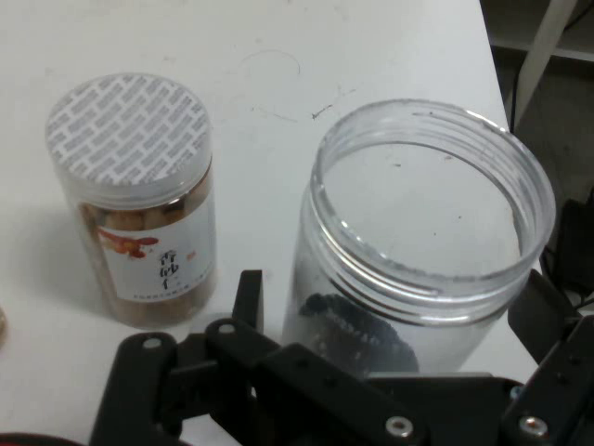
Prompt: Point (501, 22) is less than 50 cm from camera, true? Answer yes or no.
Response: no

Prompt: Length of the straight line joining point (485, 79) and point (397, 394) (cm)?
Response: 39.2 cm

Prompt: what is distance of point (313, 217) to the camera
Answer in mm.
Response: Point (313, 217) sits about 143 mm away.

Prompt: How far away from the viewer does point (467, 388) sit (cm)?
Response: Roughly 11.4 cm.

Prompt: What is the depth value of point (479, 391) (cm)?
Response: Around 11.3 cm.

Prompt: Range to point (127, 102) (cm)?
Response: About 23.5 cm from the camera.

